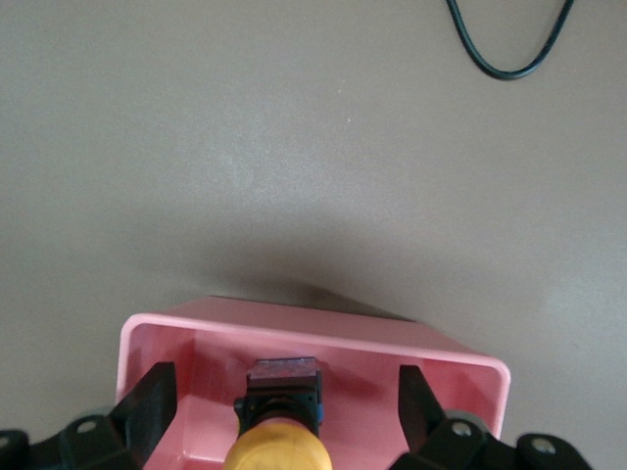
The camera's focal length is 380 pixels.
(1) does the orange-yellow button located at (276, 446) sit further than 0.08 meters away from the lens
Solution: yes
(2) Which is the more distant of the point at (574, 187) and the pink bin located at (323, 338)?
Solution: My answer is the point at (574, 187).
